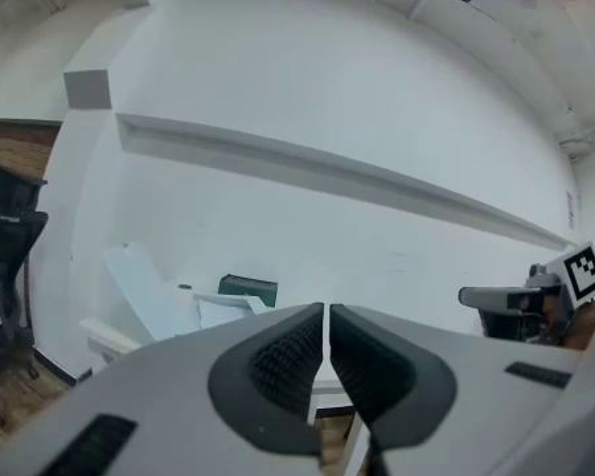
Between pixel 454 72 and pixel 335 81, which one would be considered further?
pixel 454 72

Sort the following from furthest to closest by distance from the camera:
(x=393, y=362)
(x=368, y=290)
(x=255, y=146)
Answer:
(x=368, y=290)
(x=255, y=146)
(x=393, y=362)

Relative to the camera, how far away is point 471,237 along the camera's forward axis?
1.15m

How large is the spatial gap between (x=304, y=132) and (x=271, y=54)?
531 mm

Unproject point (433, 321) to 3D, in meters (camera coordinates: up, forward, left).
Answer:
(-0.588, 1.116, -0.870)

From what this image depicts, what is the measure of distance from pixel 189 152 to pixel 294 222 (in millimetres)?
665

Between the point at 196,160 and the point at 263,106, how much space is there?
44.3 centimetres

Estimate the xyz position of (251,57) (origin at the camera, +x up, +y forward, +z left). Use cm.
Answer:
(94.4, 80.9, 27.8)

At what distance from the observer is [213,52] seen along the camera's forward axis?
78.2cm

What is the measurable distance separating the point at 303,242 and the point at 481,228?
1384 millimetres

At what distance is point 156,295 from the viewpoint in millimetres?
491

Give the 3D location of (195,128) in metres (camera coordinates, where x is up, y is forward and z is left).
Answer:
(0.512, 0.845, 0.516)

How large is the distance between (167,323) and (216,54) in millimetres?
1228

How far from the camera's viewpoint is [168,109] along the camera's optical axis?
768 mm

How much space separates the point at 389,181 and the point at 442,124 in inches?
22.21

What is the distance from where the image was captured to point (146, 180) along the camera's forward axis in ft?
3.00

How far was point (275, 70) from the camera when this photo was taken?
82.6 cm

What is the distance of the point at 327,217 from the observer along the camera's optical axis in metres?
1.02

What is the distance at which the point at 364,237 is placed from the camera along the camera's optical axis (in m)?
1.05

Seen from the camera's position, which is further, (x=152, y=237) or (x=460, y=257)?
(x=460, y=257)

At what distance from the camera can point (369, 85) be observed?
888mm

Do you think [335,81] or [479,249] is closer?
[335,81]

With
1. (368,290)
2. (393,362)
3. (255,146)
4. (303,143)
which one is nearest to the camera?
(393,362)
